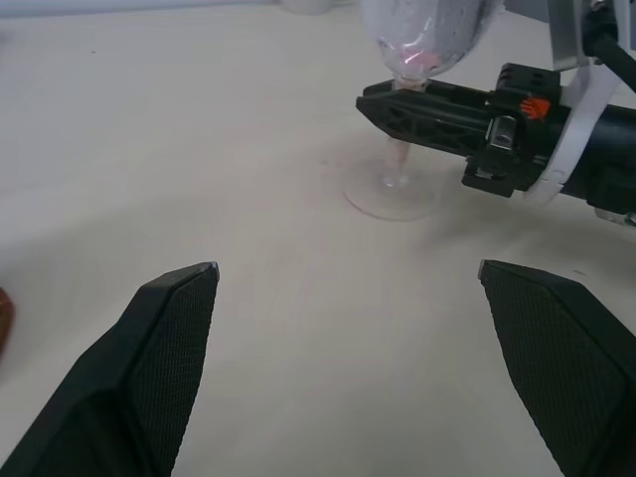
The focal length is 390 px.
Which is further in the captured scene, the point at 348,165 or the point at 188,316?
the point at 348,165

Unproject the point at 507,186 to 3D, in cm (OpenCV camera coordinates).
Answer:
(10.0, -2.9, 20.5)

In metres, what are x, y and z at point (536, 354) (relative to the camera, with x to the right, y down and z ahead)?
(0.044, 0.023, 0.078)

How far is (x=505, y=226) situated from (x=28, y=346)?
27.4 centimetres

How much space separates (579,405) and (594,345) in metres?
0.011

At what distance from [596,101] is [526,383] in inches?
5.75

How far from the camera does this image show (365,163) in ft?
0.990

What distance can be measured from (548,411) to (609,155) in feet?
0.501

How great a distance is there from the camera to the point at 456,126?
199 mm

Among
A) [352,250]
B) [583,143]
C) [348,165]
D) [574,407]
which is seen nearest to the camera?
[574,407]

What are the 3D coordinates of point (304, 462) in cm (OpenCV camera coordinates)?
(-0.4, 7.7, 13.7)

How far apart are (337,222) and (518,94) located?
0.121 metres

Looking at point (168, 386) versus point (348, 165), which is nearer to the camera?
point (168, 386)

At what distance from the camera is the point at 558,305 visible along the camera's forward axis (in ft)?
0.237

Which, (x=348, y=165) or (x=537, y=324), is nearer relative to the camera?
(x=537, y=324)

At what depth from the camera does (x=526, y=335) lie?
82 millimetres

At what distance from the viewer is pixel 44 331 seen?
18.0cm

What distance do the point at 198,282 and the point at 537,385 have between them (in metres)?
0.074

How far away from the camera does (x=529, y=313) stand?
8.1 cm

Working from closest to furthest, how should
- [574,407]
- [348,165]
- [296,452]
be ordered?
[574,407] → [296,452] → [348,165]

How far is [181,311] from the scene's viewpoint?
0.255 feet

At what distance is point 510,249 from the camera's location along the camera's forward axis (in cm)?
24.2

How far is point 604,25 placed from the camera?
0.151 m
